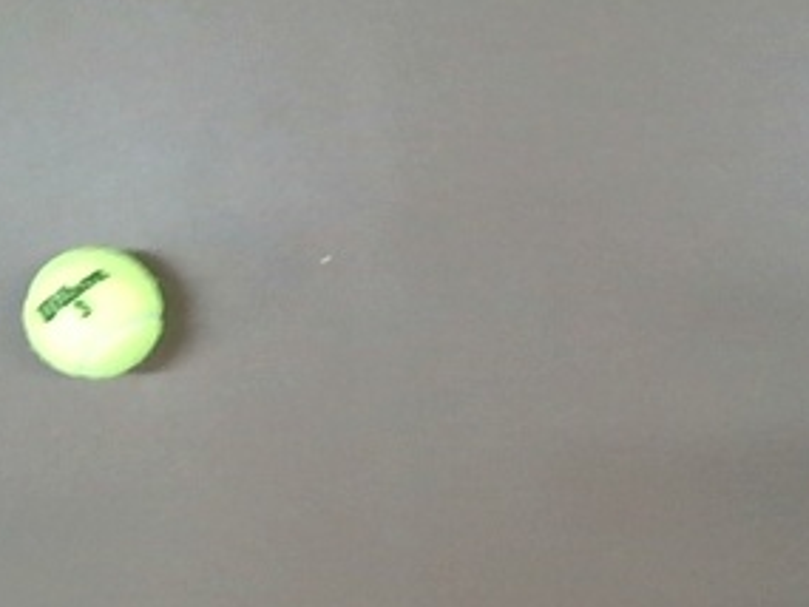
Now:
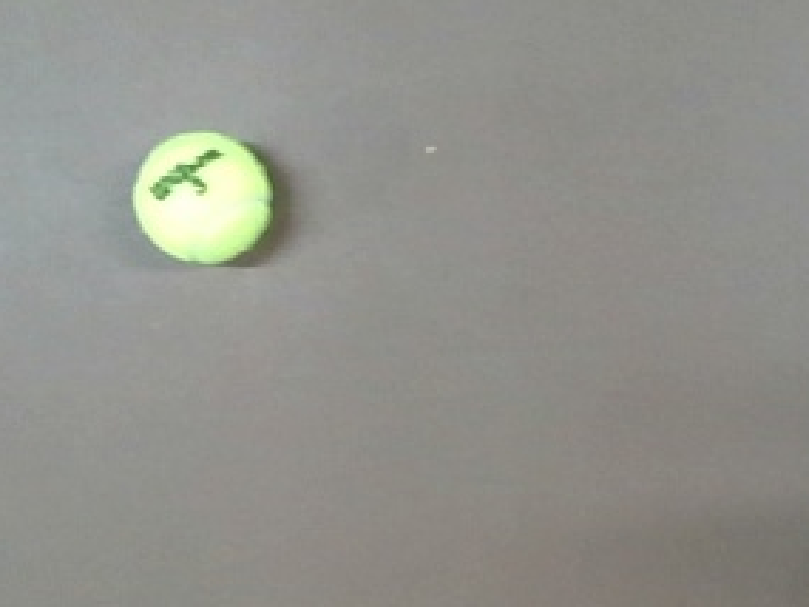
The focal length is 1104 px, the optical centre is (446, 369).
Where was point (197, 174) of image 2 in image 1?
[82, 297]
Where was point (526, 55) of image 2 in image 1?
[422, 165]
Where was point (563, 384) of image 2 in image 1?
[460, 493]
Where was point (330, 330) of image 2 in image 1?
[228, 437]
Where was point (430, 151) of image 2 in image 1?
[325, 261]
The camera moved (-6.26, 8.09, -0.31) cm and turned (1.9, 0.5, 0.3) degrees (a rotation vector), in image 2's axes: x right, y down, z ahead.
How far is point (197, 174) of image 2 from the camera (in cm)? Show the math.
Same point in image 1: (82, 297)
Lens distortion: small
Without the rotation = (82, 297) rotated by (-1.9, -0.5, -0.3) degrees = (72, 335)
Disparity in y = 335 − 174 = 161 px
Pixels from centre = 335 − 369 = -34 px
Depth = (focal length × move down − pixels from centre × move ahead) / disparity = (1104 × 8.09 − (-34) × (-0.31)) / 161 = (8931.36 − 10.54) / 161 = 8920.82 / 161 = 55.4 cm
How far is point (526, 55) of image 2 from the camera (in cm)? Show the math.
Same point in image 1: (422, 165)
Lens distortion: small
Without the rotation = (422, 165) rotated by (-1.9, -0.5, -0.3) degrees = (412, 203)
Disparity in y = 203 − 55 = 148 px
Pixels from centre = 203 − 369 = -166 px
Depth = (focal length × move down − pixels from centre × move ahead) / disparity = (1104 × 8.09 − (-166) × (-0.31)) / 148 = (8931.36 − 51.46) / 148 = 8879.9 / 148 = 60.0 cm
